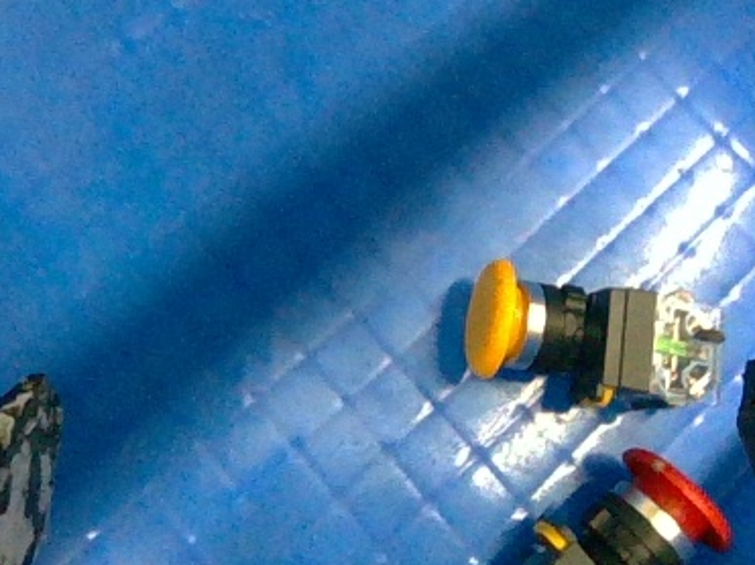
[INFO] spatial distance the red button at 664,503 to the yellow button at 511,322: 0.068 m
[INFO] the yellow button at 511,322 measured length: 0.036 m
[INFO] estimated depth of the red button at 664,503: 0.239 m
